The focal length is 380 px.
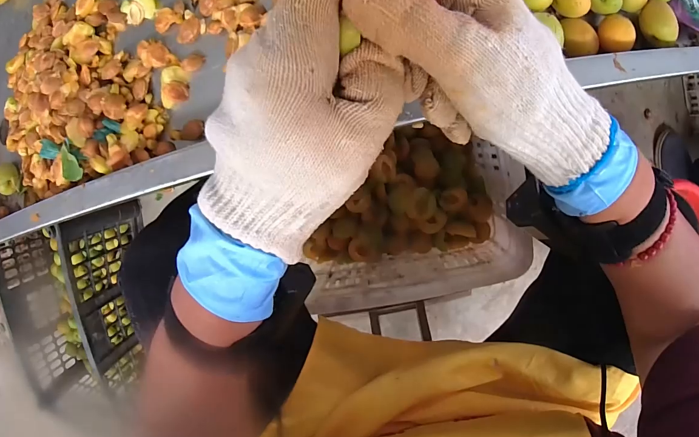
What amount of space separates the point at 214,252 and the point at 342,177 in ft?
0.243

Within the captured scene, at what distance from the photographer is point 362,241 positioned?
61.4 cm

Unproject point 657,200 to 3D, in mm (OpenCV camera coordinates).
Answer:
(175, -7, 159)

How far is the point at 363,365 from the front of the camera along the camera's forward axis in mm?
370

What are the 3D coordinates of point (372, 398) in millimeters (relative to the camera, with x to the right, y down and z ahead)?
(21, 170, 322)

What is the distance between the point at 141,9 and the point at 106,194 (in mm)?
199

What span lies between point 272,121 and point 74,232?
674 millimetres

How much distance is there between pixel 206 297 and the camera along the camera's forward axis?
0.613 ft

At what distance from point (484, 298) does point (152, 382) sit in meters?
0.690

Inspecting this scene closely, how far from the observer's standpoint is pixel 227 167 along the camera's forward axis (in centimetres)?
16.4

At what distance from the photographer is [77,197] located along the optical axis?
0.971 feet

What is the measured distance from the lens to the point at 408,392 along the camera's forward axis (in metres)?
0.316

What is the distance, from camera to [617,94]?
672 millimetres

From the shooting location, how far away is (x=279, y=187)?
0.515 ft

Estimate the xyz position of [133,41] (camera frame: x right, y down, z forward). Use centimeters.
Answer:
(-23.6, -18.6, 32.2)

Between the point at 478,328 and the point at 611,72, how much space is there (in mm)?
657

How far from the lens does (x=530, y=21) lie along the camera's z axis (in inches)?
5.23

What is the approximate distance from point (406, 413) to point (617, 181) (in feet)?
0.861
